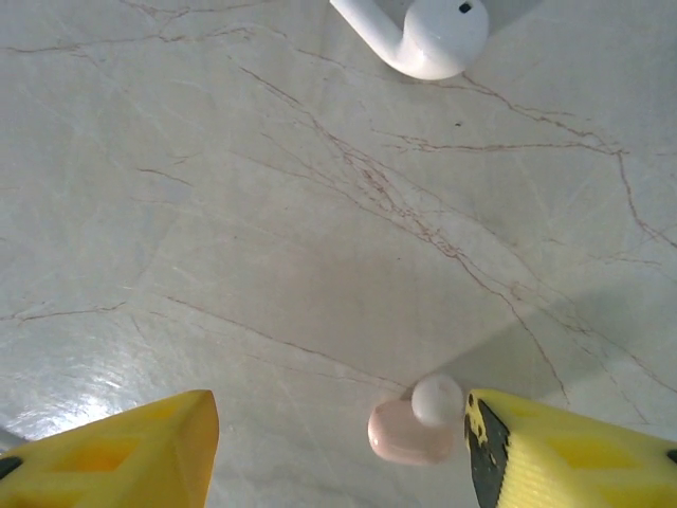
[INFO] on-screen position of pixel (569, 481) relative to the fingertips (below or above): Below.
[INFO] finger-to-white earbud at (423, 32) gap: 7.9 cm.
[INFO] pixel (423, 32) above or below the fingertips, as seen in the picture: Above.
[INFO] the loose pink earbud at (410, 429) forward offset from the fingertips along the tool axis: 1.1 cm.
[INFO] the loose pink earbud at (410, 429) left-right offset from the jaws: Right 1.9 cm.
